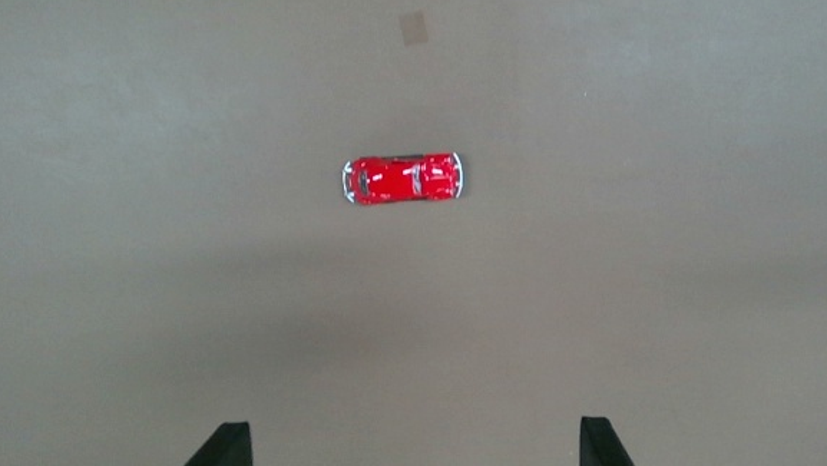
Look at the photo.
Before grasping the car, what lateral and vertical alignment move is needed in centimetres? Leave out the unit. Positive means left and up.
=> 2.7, 7.0
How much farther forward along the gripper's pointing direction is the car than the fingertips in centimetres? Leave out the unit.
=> 37.6
